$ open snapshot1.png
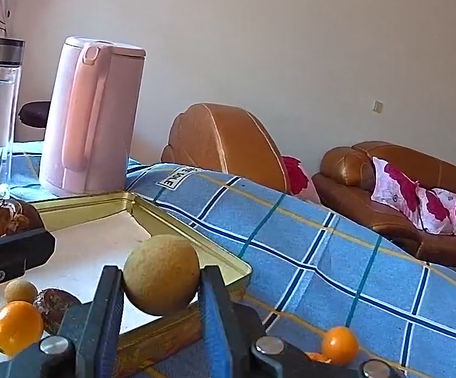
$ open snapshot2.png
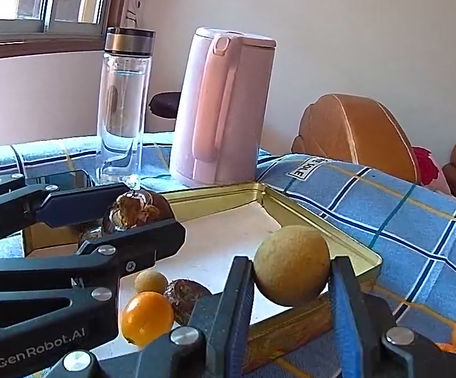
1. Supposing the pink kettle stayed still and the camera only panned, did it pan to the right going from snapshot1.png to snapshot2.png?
no
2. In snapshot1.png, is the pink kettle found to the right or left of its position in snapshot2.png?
left
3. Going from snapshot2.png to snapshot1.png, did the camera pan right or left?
right
